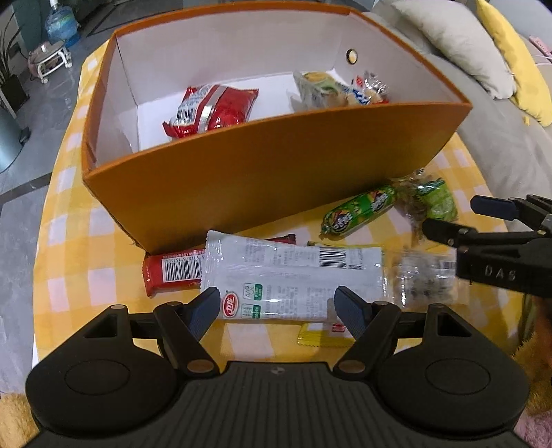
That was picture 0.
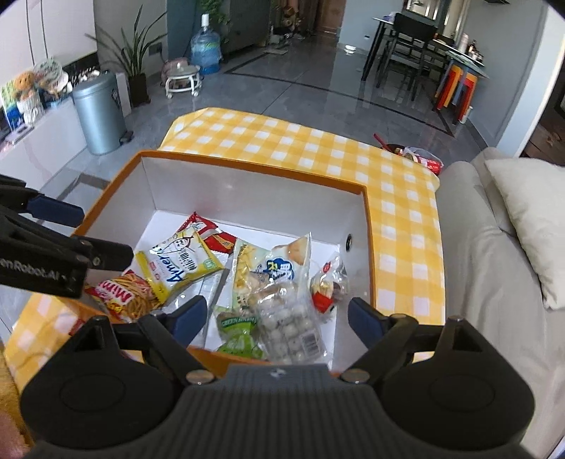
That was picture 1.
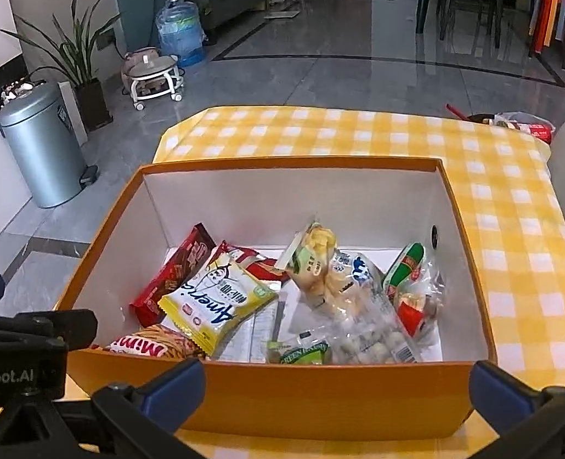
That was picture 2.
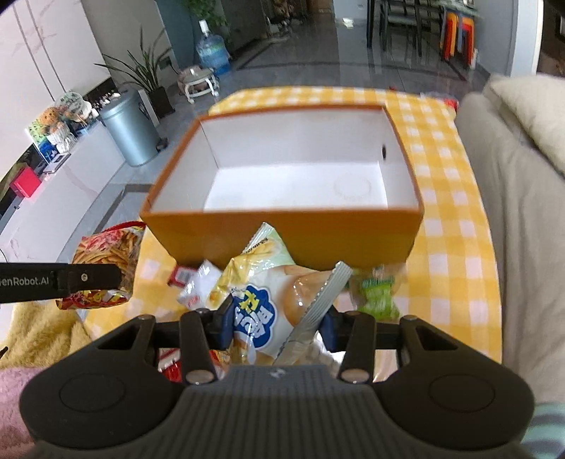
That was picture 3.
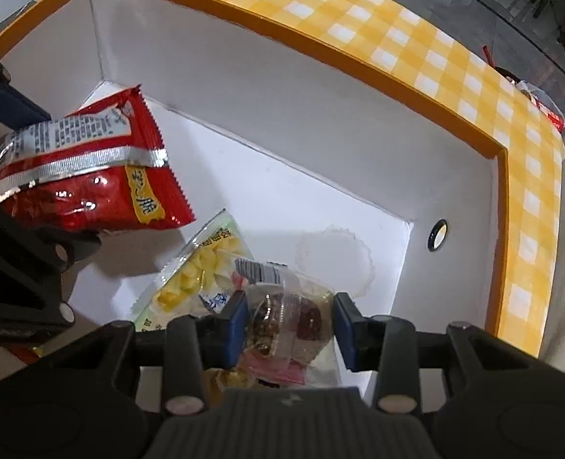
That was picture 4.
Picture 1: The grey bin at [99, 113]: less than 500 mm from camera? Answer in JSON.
{"answer": false}
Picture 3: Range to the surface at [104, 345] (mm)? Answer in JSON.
{"answer_mm": 65}
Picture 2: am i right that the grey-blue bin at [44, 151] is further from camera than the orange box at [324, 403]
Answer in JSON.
{"answer": true}
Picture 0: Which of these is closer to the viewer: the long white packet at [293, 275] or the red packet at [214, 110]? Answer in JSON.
{"answer": "long white packet"}
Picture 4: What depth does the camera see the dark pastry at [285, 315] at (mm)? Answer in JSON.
{"answer_mm": 129}
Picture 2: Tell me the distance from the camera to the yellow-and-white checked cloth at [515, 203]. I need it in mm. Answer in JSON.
{"answer_mm": 464}
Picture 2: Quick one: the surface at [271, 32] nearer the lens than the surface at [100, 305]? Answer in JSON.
{"answer": false}
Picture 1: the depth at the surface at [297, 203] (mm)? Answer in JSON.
{"answer_mm": 327}
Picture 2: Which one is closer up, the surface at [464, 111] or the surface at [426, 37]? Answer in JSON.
{"answer": "surface at [464, 111]"}
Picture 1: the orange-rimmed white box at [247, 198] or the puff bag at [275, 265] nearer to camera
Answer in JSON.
{"answer": "puff bag"}
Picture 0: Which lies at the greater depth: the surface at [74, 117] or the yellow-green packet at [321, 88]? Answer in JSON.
{"answer": "surface at [74, 117]"}
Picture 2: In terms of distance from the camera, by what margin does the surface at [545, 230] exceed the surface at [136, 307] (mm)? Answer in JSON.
{"answer_mm": 57}
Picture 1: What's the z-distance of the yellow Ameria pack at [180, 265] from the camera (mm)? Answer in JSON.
{"answer_mm": 277}
